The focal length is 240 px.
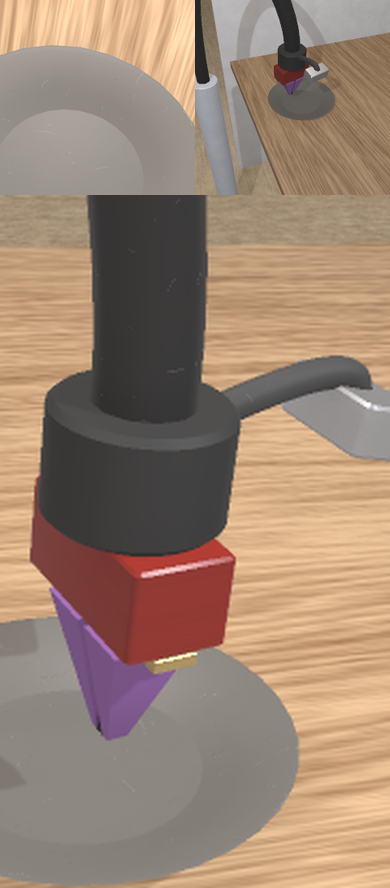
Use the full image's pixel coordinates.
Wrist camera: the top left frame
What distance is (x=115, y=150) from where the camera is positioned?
17.3 centimetres

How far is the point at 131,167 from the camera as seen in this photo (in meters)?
0.175

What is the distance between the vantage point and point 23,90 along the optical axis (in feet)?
0.535

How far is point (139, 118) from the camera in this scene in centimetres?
16.0

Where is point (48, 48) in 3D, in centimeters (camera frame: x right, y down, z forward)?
(-2.9, -2.9, 14.7)

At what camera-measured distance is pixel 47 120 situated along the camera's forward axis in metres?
0.173

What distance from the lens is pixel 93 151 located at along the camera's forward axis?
17.5 cm

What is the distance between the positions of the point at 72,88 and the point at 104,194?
0.285ft

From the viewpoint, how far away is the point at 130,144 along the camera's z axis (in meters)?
0.172

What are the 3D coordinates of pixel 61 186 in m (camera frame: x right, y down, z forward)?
(-0.028, 0.070, 0.183)

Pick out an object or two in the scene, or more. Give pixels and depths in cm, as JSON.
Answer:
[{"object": "plate", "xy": [65, 153], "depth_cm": 17.7}]

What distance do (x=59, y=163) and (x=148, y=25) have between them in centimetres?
11.8

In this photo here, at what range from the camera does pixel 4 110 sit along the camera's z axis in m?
0.169
